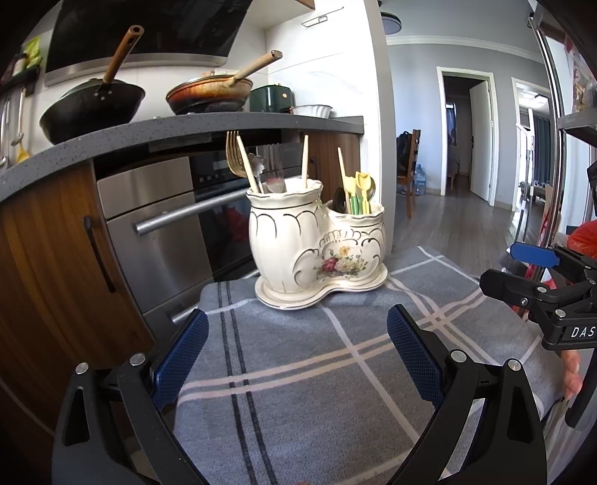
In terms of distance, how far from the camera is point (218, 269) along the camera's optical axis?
1.779 feet

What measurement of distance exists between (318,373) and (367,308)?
0.112 meters

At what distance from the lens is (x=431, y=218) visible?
204.0 centimetres

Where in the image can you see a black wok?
(93, 108)

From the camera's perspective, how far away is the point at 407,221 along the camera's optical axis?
1959 millimetres

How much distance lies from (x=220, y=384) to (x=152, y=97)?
107.4 centimetres

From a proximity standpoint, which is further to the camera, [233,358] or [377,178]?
[377,178]

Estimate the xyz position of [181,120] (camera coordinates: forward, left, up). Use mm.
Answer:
(348, 223, 240)

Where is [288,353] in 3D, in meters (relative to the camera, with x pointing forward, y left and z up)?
(0.225, 0.011, -0.112)

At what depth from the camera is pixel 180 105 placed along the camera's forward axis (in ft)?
1.895

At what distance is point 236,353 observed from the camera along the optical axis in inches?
8.88

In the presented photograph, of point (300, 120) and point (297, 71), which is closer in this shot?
point (300, 120)

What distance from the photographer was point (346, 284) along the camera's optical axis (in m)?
0.291

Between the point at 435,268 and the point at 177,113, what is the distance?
865 mm

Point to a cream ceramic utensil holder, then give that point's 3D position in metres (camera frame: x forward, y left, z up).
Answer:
(316, 245), at (0.242, -0.019, 0.001)

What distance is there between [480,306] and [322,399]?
247mm

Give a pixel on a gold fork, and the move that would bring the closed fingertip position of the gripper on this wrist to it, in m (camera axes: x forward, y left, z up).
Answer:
(234, 154), offset (0.120, 0.076, 0.144)

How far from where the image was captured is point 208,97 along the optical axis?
0.569m

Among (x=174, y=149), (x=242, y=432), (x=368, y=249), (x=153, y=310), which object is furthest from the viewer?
(x=174, y=149)

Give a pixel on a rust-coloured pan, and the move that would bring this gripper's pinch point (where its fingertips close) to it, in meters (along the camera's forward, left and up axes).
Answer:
(208, 93), offset (0.426, 0.280, 0.512)

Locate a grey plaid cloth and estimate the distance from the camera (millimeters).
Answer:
(299, 372), 201 millimeters

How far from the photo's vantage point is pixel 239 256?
59.0 cm
